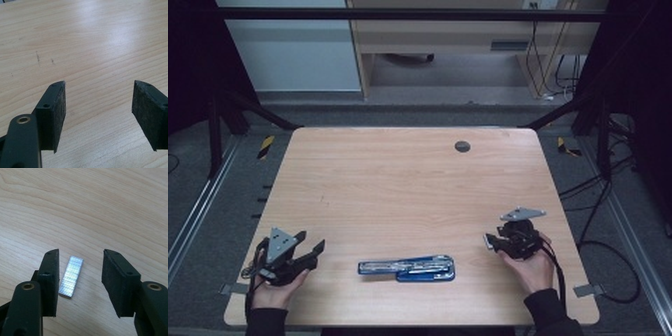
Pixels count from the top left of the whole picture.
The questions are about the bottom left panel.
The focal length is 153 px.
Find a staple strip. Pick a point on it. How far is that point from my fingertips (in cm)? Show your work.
Where the fingertips would meet: pixel (80, 260), depth ≈ 11.2 cm
Staple strip: pixel (70, 276), depth ≈ 13.2 cm
Forward = object depth - fingertip depth = 13.2 - 11.2 = 2.0 cm
Right of the fingertips ≈ -0.6 cm
Down from the fingertips ≈ 1.4 cm
Distance = √(forward² + right² + down²) = √(2.0² + (-0.6)² + 1.4²) = 2.5 cm
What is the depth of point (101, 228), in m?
0.160
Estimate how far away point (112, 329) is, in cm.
12.1
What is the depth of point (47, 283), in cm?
7.3
